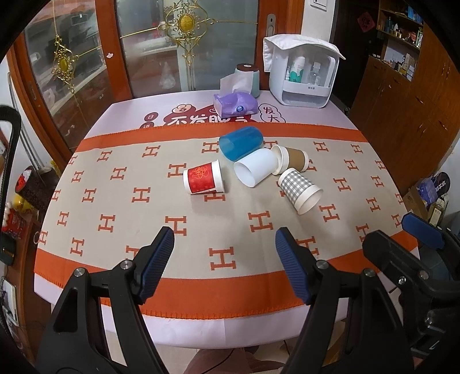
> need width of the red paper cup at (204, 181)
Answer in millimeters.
81 millimeters
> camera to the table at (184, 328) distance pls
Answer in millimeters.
229 millimeters
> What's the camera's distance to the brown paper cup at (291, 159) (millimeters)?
397 millimeters
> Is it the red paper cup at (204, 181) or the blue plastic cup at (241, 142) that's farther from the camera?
the blue plastic cup
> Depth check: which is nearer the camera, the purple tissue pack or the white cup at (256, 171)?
the white cup
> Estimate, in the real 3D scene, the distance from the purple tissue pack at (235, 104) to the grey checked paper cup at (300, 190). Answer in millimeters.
387 millimeters
